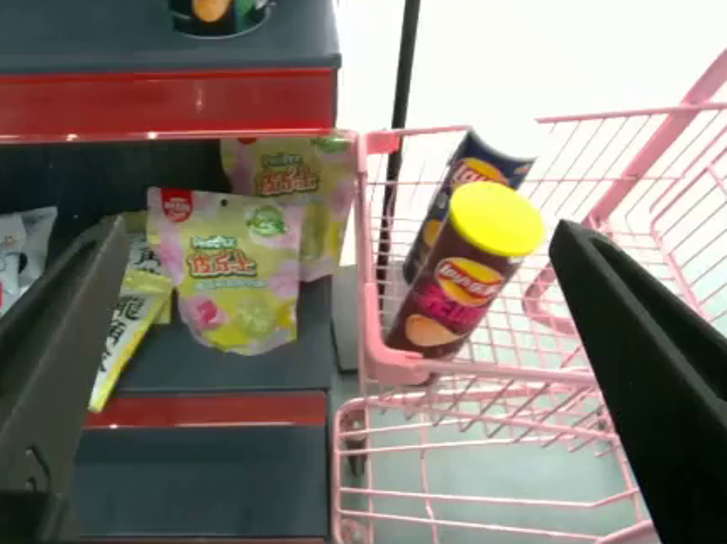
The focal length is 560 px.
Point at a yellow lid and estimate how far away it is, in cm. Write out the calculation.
Position in the image: (493, 216)
Endpoints: (451, 196), (539, 240)
Size in the image = sqrt((539 - 451)^2 + (240 - 196)^2) = 98 px
Physical size ≈ 6.7 cm
Distance from the camera = focal length * physical size / size in the image = 560 * 6.7 / 98 = 38.3 cm
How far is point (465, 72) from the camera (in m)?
2.124
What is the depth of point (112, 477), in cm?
98.5
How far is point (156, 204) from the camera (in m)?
0.597
